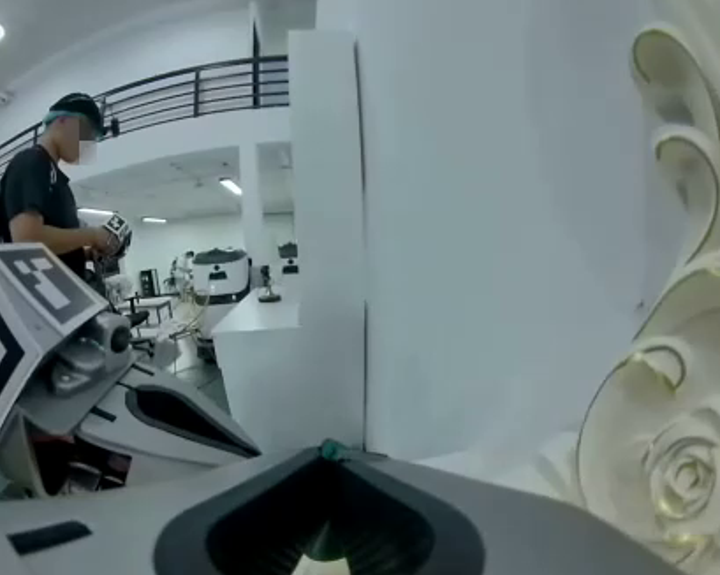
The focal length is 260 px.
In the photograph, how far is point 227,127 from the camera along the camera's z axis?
2756mm

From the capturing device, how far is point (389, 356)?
73.5cm

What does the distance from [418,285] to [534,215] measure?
310 millimetres

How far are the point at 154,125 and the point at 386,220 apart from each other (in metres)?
3.763

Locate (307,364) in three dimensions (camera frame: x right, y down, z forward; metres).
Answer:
(-0.203, 0.301, 0.989)

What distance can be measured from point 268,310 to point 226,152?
2720mm

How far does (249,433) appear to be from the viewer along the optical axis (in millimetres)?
1002

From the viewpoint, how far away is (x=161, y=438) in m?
0.098

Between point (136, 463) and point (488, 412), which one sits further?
point (488, 412)

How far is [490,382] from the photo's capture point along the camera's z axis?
310 millimetres

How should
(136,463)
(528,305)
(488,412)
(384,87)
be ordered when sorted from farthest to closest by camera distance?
(384,87)
(488,412)
(528,305)
(136,463)

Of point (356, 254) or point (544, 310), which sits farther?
point (356, 254)

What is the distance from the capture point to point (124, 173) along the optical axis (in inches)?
107.28

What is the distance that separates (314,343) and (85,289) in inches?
35.25

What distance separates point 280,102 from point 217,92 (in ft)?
2.773

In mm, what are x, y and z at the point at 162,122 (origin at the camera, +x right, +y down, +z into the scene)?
(-2400, -2200, 2603)

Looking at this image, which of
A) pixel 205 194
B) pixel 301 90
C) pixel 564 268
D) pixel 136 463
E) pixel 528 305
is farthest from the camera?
pixel 205 194

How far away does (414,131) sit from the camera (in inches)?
19.32

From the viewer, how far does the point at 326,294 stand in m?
0.961

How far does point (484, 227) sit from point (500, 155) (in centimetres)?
8.6

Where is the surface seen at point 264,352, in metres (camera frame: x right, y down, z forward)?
(-0.361, 0.247, 0.951)

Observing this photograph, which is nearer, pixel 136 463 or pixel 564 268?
pixel 136 463

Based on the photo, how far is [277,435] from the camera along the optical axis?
1.025m
